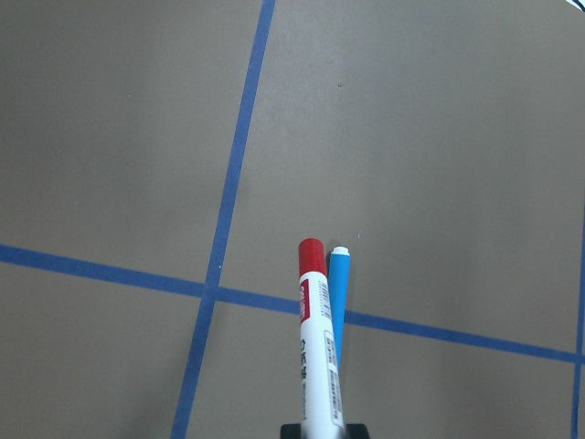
[INFO] farther one between the point at 1,251 and the point at 150,123: The point at 150,123
[INFO] farther one between the point at 344,341 and the point at 514,374: The point at 514,374
[INFO] farther one between the point at 14,297 and the point at 490,222: The point at 490,222
[INFO] camera depth of the point at 568,326: 0.415m
[INFO] range the point at 514,374 to the point at 568,326: 0.085m
